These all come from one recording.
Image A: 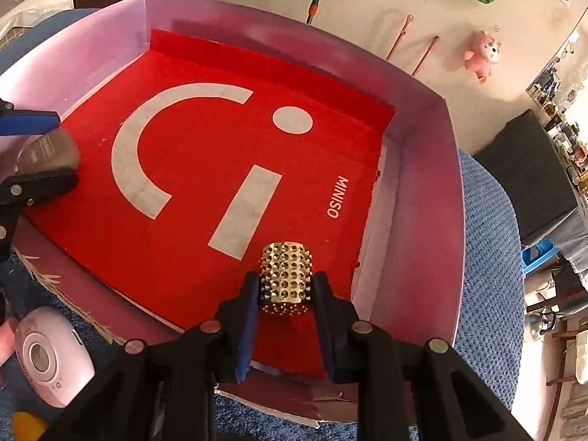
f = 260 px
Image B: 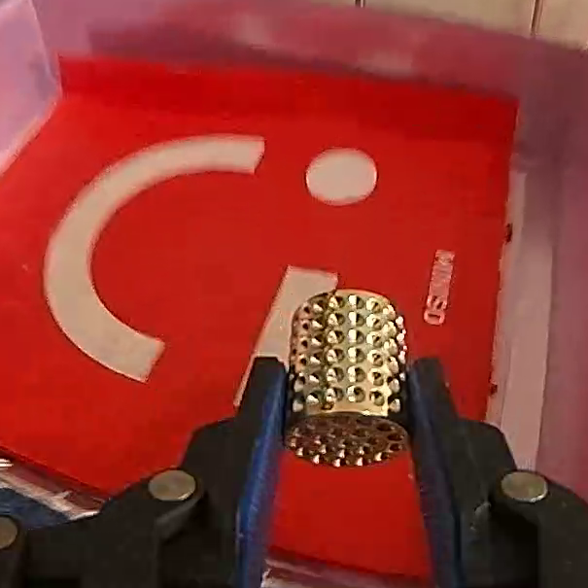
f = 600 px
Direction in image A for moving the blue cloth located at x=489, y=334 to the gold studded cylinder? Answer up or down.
Up
